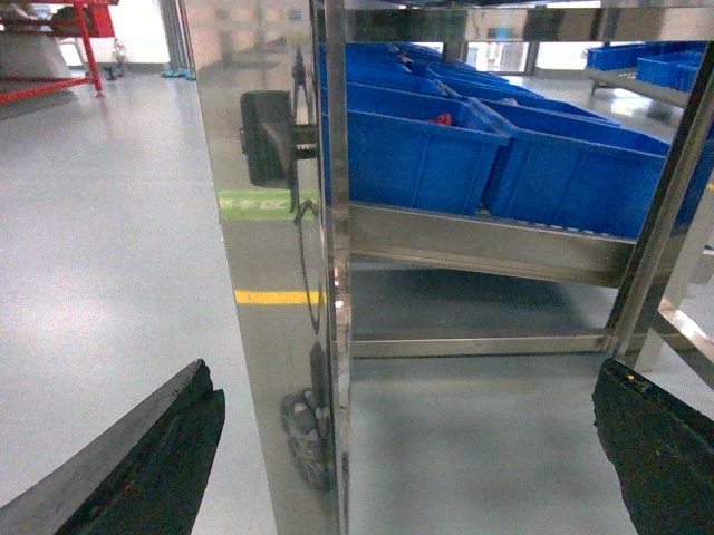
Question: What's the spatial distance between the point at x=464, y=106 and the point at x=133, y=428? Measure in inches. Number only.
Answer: 42.9

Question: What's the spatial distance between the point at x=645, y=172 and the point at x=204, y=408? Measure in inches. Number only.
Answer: 38.1

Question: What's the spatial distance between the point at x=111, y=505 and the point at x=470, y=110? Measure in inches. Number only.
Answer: 41.6

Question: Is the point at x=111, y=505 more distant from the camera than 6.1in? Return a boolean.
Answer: False

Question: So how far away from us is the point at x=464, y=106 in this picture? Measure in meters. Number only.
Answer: 1.041

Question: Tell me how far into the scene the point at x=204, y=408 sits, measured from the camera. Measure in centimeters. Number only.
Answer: 9.1

